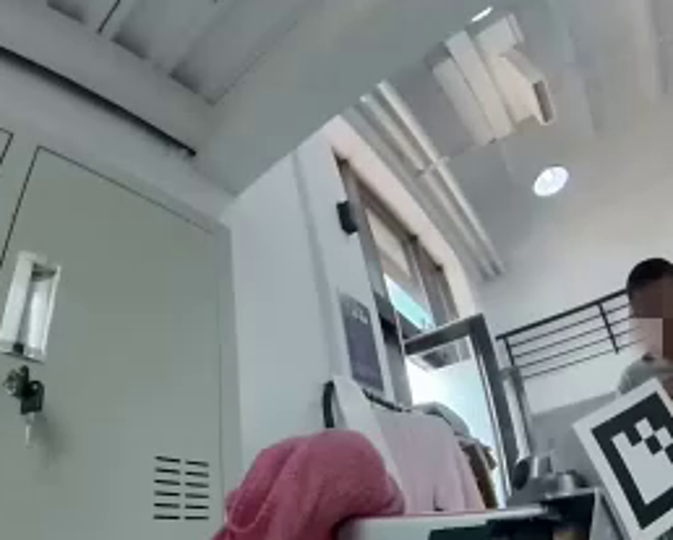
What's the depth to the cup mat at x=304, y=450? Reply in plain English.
This photo doesn't show any cup mat.
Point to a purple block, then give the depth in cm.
I don't see a purple block.
